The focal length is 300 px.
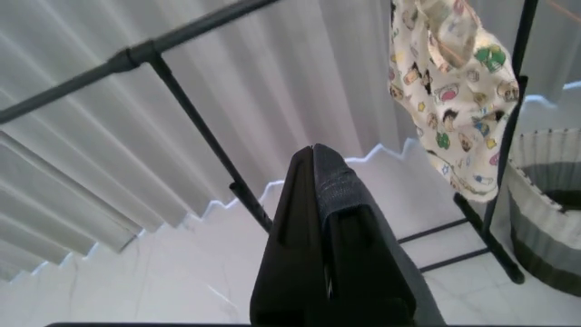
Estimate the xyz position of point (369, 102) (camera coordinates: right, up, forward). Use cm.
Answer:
(38.8, 30.5, 141.2)

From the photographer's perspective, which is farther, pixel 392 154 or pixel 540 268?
pixel 392 154

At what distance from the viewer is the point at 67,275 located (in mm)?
1809

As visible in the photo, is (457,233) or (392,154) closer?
(457,233)

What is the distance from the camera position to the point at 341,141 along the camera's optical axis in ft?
5.111

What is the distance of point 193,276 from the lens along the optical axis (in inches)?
59.46

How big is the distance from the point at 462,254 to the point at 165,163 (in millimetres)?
1383

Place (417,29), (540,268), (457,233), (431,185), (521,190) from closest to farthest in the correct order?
(417,29)
(521,190)
(540,268)
(457,233)
(431,185)

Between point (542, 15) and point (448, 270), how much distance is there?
1.102m

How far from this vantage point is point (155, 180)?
5.020 ft

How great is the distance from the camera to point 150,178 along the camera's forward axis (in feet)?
4.975

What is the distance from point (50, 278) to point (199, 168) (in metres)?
1.279

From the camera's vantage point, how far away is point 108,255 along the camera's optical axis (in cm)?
180.6

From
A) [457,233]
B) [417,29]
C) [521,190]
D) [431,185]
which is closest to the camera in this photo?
[417,29]

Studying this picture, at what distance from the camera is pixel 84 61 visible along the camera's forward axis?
1.075 m

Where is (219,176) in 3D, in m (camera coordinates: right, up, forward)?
(-0.373, -0.059, 1.607)

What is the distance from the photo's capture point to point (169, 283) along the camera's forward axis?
1.534m

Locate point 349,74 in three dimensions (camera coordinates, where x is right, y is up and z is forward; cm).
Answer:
(26.7, 40.1, 128.7)

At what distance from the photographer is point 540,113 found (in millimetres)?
1451

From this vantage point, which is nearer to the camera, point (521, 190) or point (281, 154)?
point (521, 190)

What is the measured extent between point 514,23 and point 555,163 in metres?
0.629

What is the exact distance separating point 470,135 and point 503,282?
28.95 inches

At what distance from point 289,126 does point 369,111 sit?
404 millimetres
